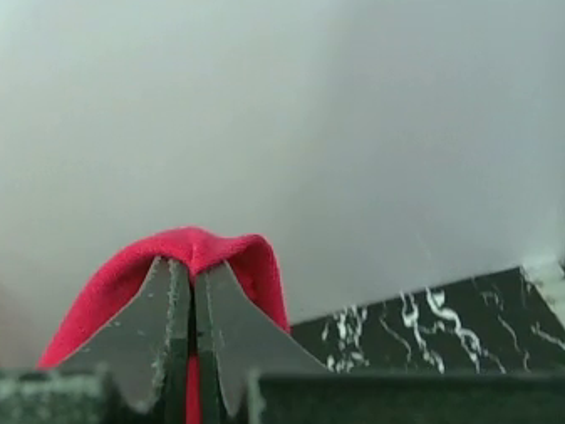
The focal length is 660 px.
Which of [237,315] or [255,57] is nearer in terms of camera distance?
[237,315]

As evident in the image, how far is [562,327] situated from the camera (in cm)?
82.8

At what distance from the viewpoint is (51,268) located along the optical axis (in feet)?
2.549

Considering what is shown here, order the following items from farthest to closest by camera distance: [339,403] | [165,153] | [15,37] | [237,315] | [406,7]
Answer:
[165,153] > [406,7] > [15,37] > [237,315] > [339,403]

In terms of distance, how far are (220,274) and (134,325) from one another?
2.9 centimetres

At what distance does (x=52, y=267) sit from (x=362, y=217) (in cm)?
38.1

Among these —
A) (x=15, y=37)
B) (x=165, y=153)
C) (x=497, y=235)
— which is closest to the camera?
(x=15, y=37)

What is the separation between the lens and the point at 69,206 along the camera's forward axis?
72.5cm

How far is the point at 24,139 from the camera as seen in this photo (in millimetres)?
661

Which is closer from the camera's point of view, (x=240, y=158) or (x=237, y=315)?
(x=237, y=315)

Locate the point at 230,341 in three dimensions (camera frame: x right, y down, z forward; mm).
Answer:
(-7, 17, 90)

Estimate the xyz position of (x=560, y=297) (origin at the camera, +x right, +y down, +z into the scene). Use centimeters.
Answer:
(34.6, 10.6, 87.8)

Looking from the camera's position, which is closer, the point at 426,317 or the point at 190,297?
the point at 190,297

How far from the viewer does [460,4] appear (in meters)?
0.658

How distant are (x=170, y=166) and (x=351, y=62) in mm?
222

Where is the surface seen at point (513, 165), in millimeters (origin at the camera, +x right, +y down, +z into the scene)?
(267, -56, 801)

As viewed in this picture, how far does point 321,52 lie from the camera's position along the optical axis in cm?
66.3

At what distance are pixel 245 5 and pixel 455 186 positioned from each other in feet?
1.134

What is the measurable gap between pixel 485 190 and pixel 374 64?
0.236m

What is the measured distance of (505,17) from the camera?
67.7cm

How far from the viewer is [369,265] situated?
0.869m

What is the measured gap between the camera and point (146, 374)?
77 millimetres

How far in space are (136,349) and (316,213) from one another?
71.2 centimetres
